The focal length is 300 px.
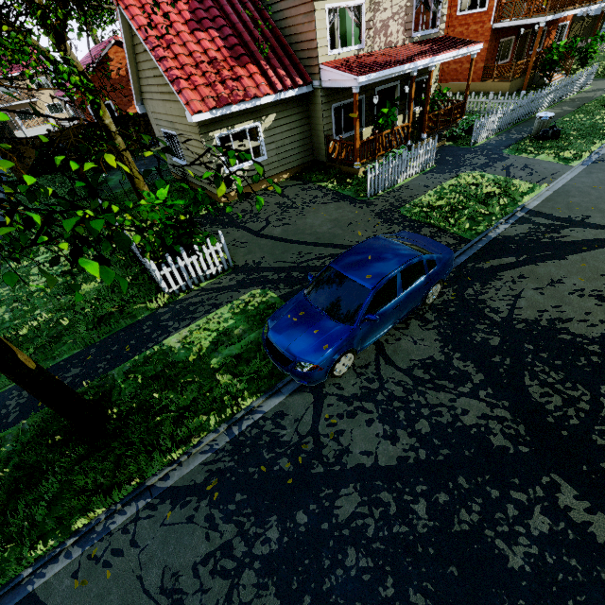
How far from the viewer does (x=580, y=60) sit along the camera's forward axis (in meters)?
22.1

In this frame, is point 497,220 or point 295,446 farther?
point 497,220

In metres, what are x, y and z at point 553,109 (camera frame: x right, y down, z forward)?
(13.96, -10.75, 16.83)

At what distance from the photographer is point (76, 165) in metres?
1.94

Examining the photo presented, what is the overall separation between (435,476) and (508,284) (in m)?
4.95

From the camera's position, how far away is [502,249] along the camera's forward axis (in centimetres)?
809

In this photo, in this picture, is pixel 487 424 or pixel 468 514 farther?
pixel 487 424

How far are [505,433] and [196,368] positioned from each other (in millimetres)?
5605

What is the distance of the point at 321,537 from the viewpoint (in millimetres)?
3953

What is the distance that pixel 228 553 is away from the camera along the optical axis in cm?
396

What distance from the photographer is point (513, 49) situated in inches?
858

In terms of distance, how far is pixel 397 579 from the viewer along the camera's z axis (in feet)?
11.7

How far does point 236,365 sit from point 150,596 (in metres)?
3.46

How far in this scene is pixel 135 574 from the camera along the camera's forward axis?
12.9ft

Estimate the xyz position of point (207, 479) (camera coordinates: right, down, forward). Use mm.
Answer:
(-1475, 2751, 4695)

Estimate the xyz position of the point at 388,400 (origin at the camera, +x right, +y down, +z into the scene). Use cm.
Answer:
(149, 170, 527)

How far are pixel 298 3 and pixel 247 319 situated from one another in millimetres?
11772

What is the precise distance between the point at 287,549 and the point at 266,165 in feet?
42.3

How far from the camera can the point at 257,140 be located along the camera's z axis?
57.3 feet

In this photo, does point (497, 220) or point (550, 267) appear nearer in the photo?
point (550, 267)

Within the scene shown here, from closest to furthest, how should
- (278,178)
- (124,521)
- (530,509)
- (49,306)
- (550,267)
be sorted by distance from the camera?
(530,509) < (124,521) < (550,267) < (49,306) < (278,178)

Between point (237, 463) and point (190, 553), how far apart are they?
1.20m

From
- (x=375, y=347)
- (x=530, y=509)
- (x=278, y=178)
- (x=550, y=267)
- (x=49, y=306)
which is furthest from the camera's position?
(x=278, y=178)
